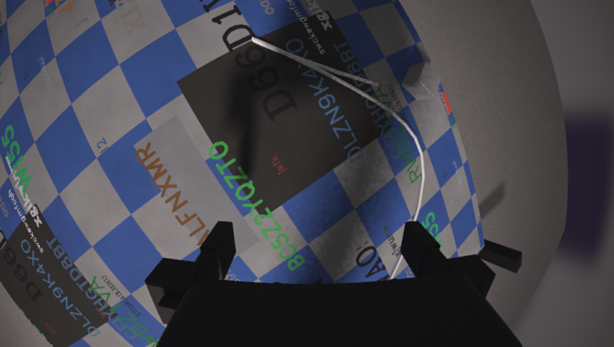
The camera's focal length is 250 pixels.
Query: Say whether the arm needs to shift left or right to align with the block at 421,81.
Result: right
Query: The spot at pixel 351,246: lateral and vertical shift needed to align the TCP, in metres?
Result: right: 0.032, then down: 0.044
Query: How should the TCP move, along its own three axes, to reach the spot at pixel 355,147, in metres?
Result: right: 0.033, then up: 0.040, then forward: 0.074
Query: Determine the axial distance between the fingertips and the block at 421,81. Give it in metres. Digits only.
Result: 0.077
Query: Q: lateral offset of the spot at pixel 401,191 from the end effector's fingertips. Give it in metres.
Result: right: 0.081
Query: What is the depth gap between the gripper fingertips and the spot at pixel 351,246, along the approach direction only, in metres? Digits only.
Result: 0.061
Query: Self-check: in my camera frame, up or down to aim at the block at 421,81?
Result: up
